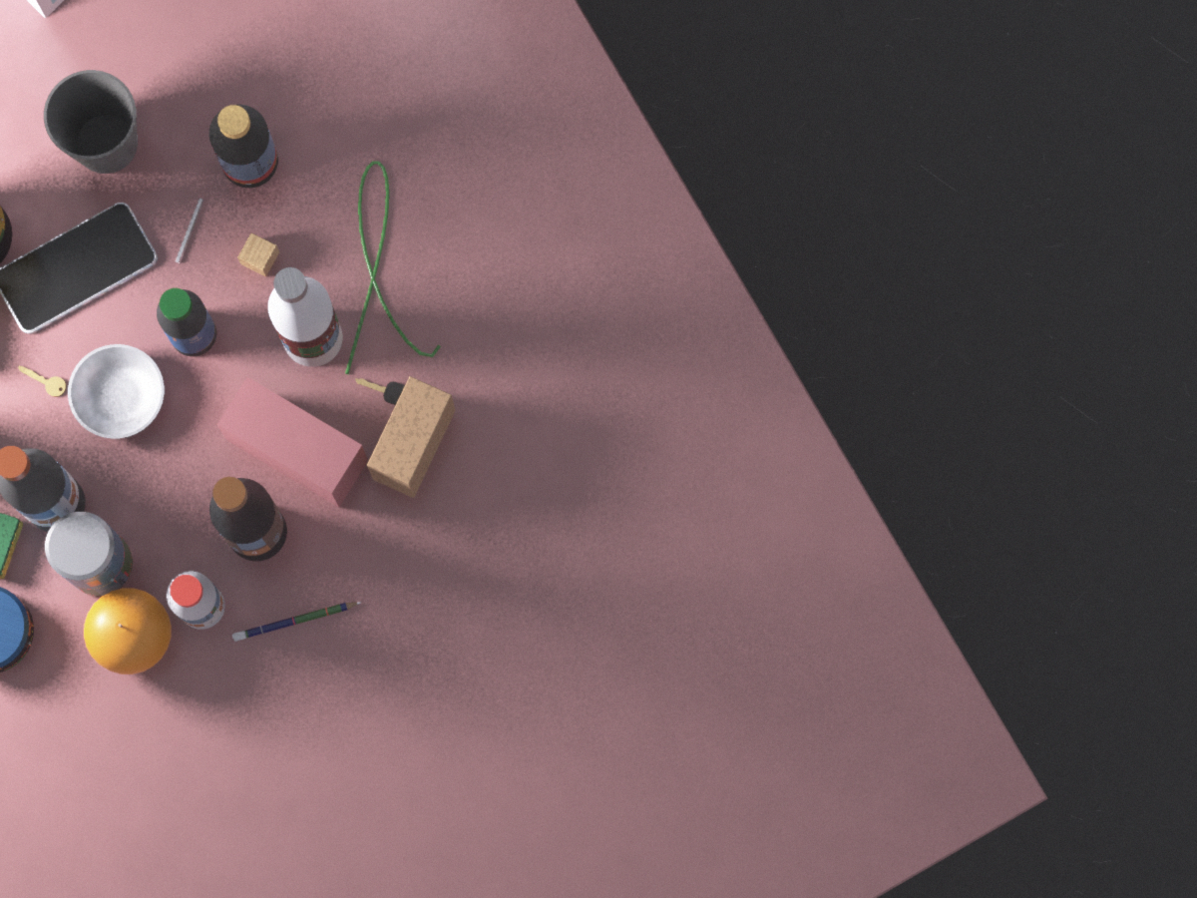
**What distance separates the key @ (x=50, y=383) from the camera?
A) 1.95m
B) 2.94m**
B) 2.94m

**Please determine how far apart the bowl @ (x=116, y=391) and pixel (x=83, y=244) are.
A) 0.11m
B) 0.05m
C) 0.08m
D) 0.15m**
D) 0.15m

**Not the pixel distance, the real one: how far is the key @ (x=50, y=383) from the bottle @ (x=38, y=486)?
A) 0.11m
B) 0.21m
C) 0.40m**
B) 0.21m

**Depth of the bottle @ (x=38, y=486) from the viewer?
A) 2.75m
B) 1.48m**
A) 2.75m

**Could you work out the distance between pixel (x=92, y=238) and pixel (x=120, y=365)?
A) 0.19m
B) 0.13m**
B) 0.13m

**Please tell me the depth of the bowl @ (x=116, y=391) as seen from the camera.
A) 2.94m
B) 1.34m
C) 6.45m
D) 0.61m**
A) 2.94m

